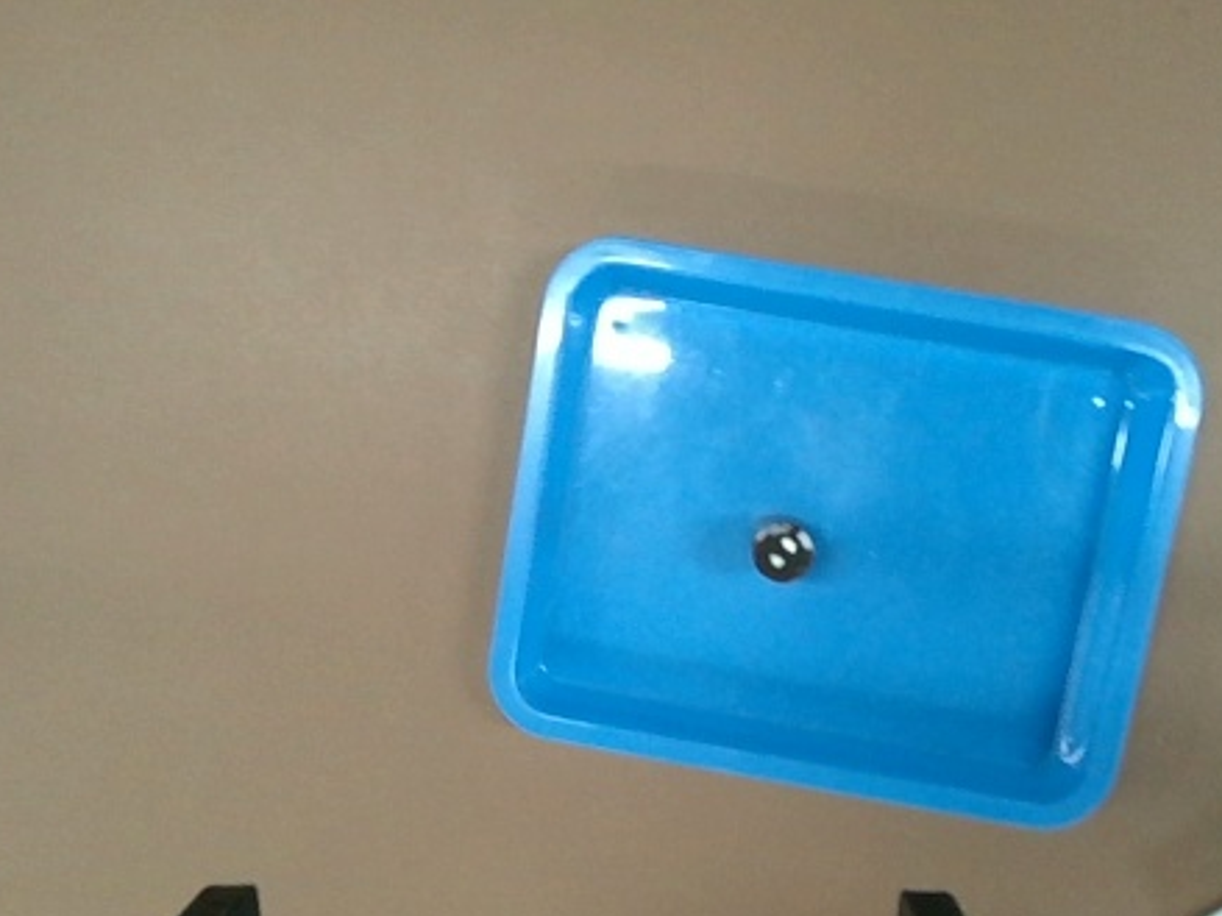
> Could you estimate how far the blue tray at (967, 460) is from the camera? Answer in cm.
~57.4 centimeters
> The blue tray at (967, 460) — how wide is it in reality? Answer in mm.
~333 millimeters
